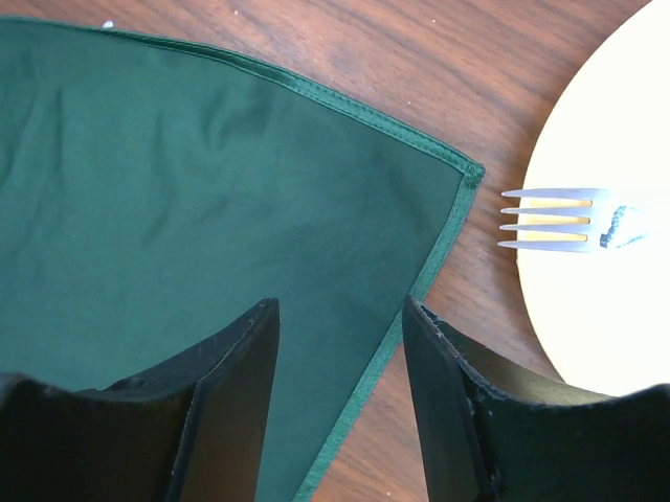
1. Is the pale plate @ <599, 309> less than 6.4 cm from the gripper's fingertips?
no
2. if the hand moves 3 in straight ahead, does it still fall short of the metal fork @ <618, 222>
no
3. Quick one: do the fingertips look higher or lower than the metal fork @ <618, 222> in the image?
Lower.
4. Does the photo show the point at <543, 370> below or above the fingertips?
Below.
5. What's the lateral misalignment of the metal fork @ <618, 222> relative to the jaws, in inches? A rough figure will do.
4 in right.
